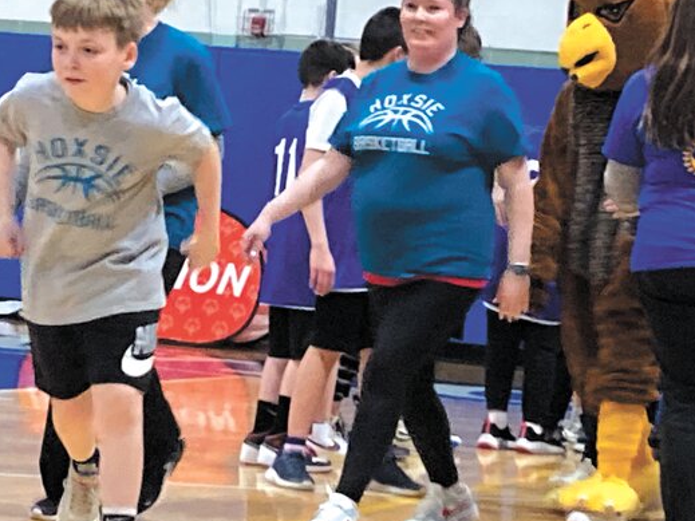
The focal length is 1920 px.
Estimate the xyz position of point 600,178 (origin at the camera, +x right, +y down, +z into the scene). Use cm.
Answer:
(77, -25, 586)

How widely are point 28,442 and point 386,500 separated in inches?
55.5

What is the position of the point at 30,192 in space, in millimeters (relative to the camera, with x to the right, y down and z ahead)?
(-713, -153, 4297)

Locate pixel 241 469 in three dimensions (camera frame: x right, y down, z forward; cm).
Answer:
(-36, 72, 659)

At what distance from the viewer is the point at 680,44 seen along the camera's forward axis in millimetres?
4921

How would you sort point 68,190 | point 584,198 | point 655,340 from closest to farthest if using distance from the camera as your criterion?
point 68,190, point 655,340, point 584,198

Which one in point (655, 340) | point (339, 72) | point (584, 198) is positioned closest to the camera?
point (655, 340)

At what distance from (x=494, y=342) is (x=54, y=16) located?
418cm

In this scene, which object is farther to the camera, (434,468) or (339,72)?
(339,72)

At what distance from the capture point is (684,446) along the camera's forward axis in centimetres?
487

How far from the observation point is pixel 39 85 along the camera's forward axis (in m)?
4.29

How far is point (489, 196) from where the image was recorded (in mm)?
5234

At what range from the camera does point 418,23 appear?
204 inches

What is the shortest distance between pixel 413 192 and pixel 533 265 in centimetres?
95

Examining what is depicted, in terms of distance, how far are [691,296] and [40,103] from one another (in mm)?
1711

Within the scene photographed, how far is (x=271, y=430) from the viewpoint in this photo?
6857 mm

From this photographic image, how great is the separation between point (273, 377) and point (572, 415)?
6.33 feet

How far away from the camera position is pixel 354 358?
7.27 meters

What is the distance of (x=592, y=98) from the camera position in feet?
19.7

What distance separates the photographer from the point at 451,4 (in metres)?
5.23

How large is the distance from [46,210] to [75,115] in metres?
0.22

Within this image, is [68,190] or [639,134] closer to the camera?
[68,190]

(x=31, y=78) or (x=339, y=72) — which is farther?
(x=339, y=72)
